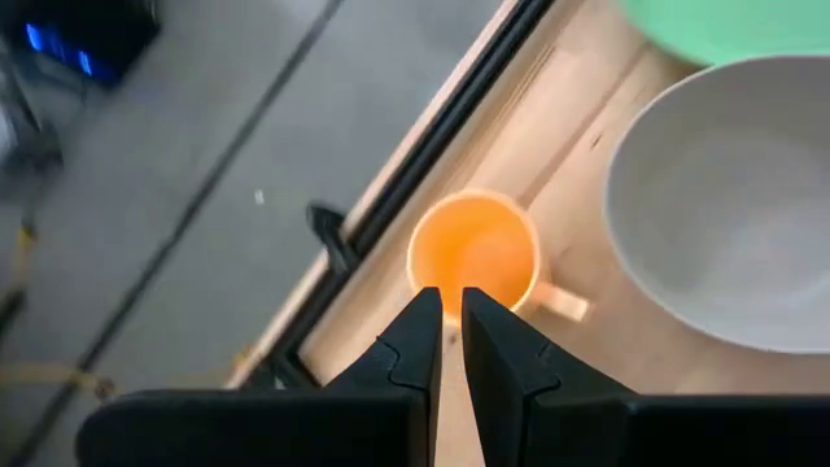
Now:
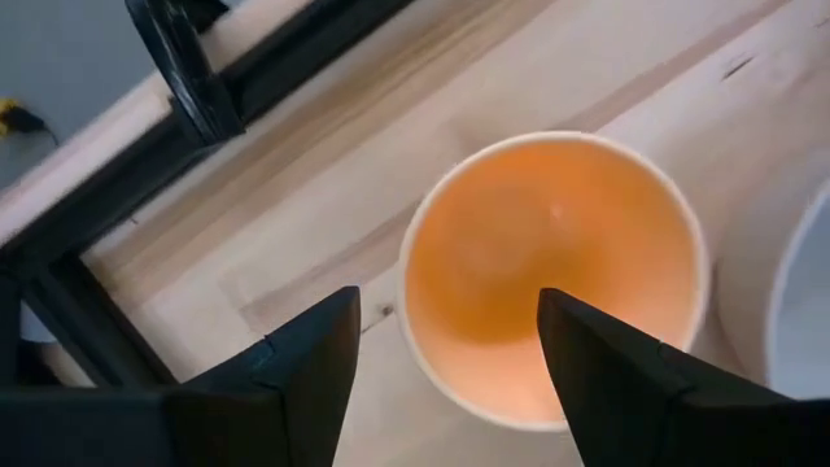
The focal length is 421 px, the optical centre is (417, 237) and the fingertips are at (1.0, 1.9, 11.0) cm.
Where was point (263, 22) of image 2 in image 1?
[359, 214]
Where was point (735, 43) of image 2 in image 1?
[594, 124]
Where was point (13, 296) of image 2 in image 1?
[271, 374]
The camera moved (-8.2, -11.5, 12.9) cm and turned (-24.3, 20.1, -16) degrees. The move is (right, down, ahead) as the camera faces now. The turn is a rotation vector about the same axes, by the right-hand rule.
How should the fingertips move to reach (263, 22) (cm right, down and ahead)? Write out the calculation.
Match in image 1: (359, 214)
Lens distortion: small
Without the rotation = (359, 214) rotated by (24.3, -20.1, 16) degrees = (213, -43)
Parallax in y = -43 - 22 = -65 px
Pixels from centre = -43 - 237 = -280 px
Depth = (focal length * move down - pixels from centre * move ahead) / parallax = (421 * (-11.5) - (-280) * 12.9) / (-65) = (-4841.5 - (-3612)) / (-65) = -1229.5 / (-65) = 18.9 cm
Right of the camera = (x - centre x) * depth / focal length = (263 - 417) * 18.9 / 421 = -6.9 cm
Down from the camera = (y - centre y) * depth / focal length = (22 - 237) * 18.9 / 421 = -9.7 cm
Offset = (right, down, depth) - fingertips = (-6.9, -9.7, 18.9) - (1.0, 1.9, 11.0) = (-7.9, -11.6, 7.9) cm
Between the fingers? no
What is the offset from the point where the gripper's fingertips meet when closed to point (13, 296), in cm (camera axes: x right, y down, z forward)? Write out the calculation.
Match in image 1: (271, 374)
Lens distortion: small
Without the rotation = (271, 374) rotated by (24.3, -20.1, 16) degrees = (67, 123)
Parallax in y = 123 - 296 = -173 px
Pixels from centre = 123 - 237 = -114 px
Depth = (focal length * move down - pixels from centre * move ahead) / parallax = (421 * (-11.5) - (-114) * 12.9) / (-173) = (-4841.5 - (-1470.6)) / (-173) = -3370.9 / (-173) = 19.5 cm
Right of the camera ~ -19.0 cm
Down from the camera ~ 2.8 cm
Offset = (right, down, depth) - fingertips = (-19.0, 2.8, 19.5) - (1.0, 1.9, 11.0) = (-20.0, 0.9, 8.5) cm
Between the fingers? no
